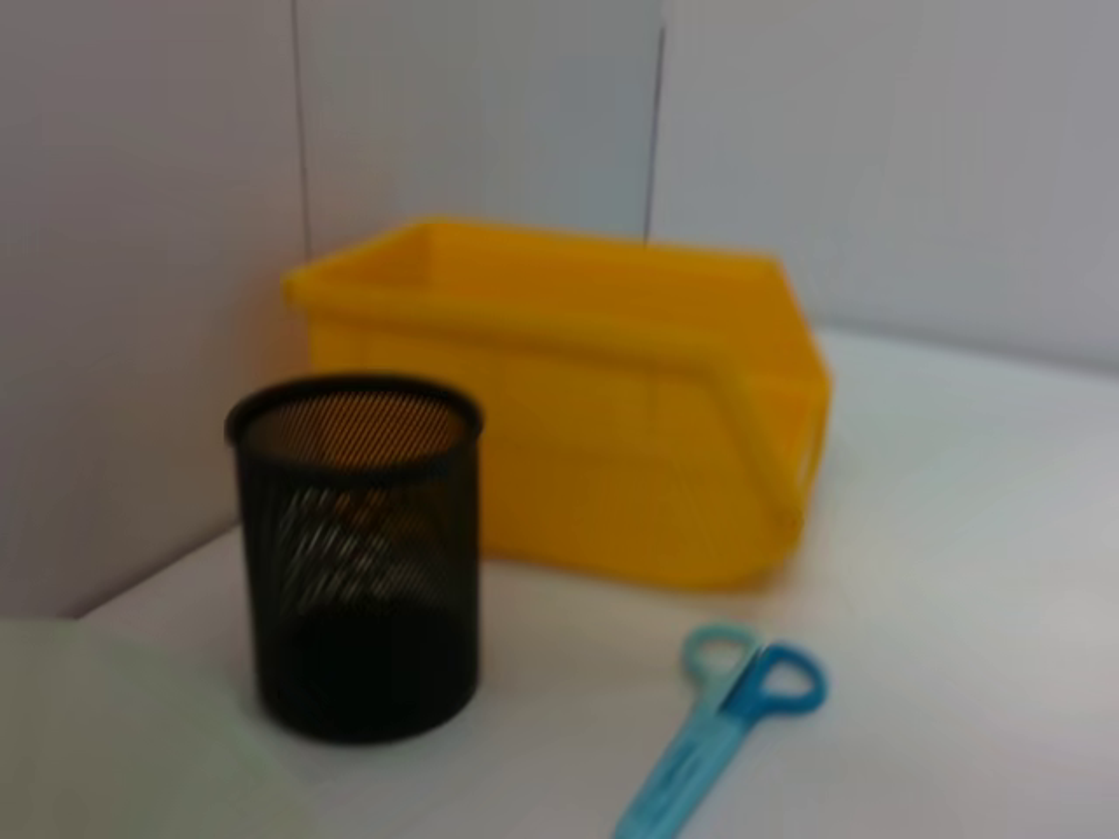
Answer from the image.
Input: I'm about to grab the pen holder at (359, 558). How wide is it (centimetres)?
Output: 7.5 centimetres
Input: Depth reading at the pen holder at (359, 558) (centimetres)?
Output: 32.9 centimetres
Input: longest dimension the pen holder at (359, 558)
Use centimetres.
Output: 12.7 centimetres
